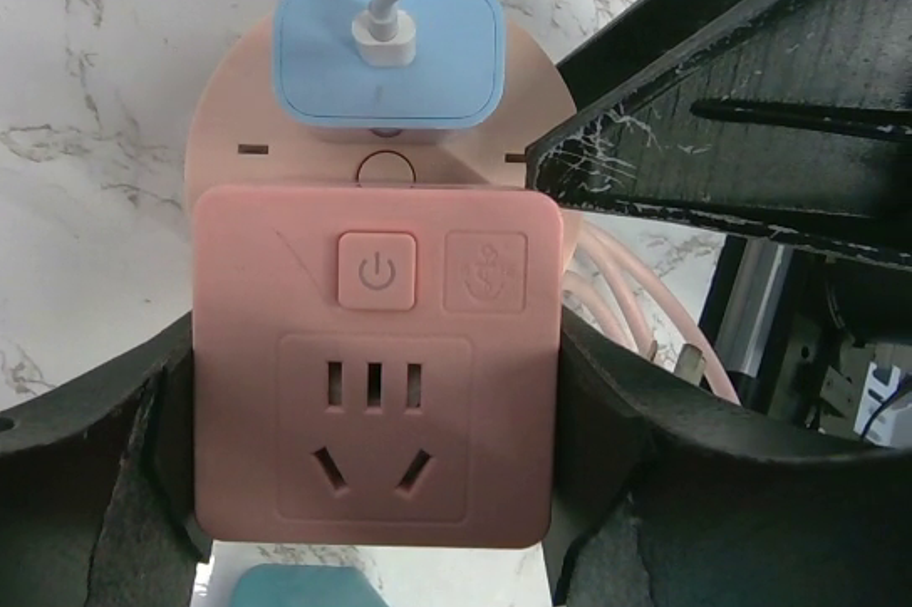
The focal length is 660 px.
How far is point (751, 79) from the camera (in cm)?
12.2
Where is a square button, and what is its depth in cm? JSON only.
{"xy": [378, 262], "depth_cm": 10.1}
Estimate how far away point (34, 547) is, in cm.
6.1
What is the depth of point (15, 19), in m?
0.193
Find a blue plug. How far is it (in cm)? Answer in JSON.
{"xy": [448, 89], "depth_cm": 11.9}
